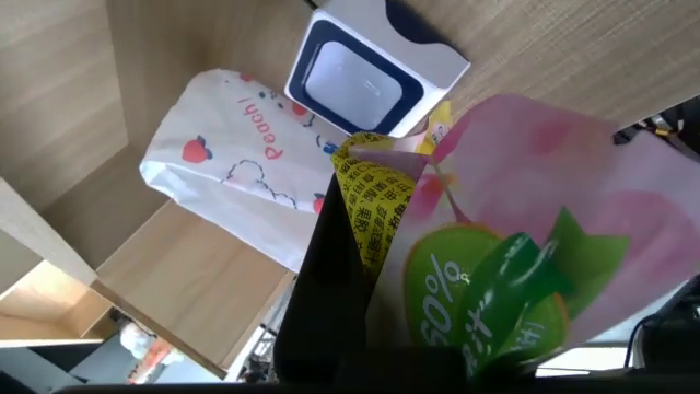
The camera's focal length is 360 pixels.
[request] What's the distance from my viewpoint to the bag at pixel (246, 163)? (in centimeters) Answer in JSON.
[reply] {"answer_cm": 34.7}
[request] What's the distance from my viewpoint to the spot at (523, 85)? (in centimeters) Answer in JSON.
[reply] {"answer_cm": 26.7}
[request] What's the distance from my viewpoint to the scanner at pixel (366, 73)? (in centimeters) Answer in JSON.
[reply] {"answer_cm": 25.8}
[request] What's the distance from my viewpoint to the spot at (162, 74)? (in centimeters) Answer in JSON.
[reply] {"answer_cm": 52.3}
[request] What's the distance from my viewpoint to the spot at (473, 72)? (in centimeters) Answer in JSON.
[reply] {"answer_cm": 28.1}
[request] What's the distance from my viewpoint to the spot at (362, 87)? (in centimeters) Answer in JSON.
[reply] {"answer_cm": 26.9}
